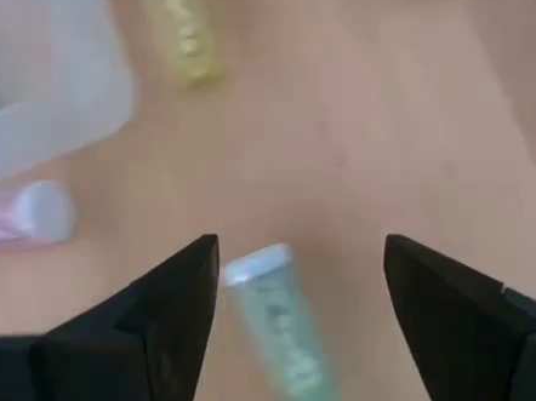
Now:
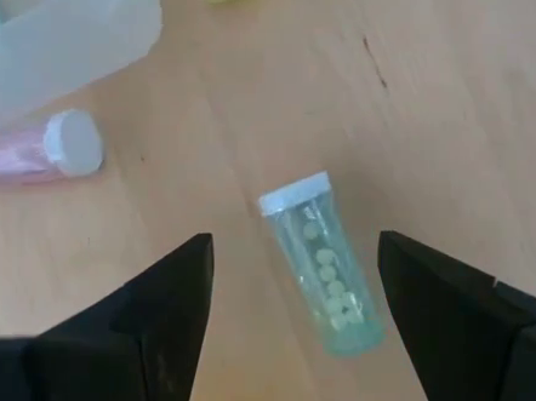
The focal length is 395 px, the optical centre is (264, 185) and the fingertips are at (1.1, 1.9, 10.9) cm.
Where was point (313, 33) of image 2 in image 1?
[273, 115]
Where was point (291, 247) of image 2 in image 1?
[254, 317]
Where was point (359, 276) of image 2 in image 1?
[316, 344]
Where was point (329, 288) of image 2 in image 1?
[289, 354]
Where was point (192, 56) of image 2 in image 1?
[162, 133]
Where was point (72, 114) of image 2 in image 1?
[44, 186]
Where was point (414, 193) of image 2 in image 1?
[364, 263]
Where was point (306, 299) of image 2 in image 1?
[266, 369]
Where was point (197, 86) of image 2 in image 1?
[166, 161]
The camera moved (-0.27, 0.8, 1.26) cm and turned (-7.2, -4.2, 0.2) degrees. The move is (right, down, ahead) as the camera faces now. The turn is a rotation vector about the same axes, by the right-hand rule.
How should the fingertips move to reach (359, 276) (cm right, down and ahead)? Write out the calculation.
Same point in image 1: (316, 344)
Lens distortion: small
Without the rotation = (316, 344) rotated by (7.2, 4.2, -0.2) degrees = (344, 290)
Shift in x = 344 - 359 = -15 px
Pixels from centre = 344 - 264 = 80 px
Depth = (focal length · move right - pixels from centre · move ahead) / shift = (395 · (-0.27) - 80 · 1.26) / (-15) = (-106.65 - 100.8) / (-15) = -207.45 / (-15) = 13.8 cm
Right of the camera = (x - centre x) · depth / focal length = (359 - 264) · 13.8 / 395 = 3.3 cm
Down from the camera = (y - centre y) · depth / focal length = (276 - 185) · 13.8 / 395 = 3.2 cm
Offset = (right, down, depth) - fingertips = (3.3, 3.2, 13.8) - (1.1, 1.9, 10.9) = (2.2, 1.3, 2.9) cm
Would closing now pinch that exact spot? no
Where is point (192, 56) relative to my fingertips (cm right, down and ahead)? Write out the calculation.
Same point in image 1: (162, 133)
Lens distortion: small
Without the rotation = (162, 133) rotated by (7.2, 4.2, -0.2) degrees = (190, 83)
Shift in y = 83 - 56 = 27 px
Pixels from centre = 83 - 185 = -102 px
Depth = (focal length · move down - pixels from centre · move ahead) / shift = (395 · 0.8 - (-102) · 1.26) / 27 = (316 - (-128.52)) / 27 = 444.52 / 27 = 16.5 cm
Right of the camera = (x - centre x) · depth / focal length = (192 - 264) · 16.5 / 395 = -3.0 cm
Down from the camera = (y - centre y) · depth / focal length = (56 - 185) · 16.5 / 395 = -5.4 cm
Offset = (right, down, depth) - fingertips = (-3.0, -5.4, 16.5) - (1.1, 1.9, 10.9) = (-4.1, -7.3, 5.6) cm
Would closing now pinch that exact spot? no
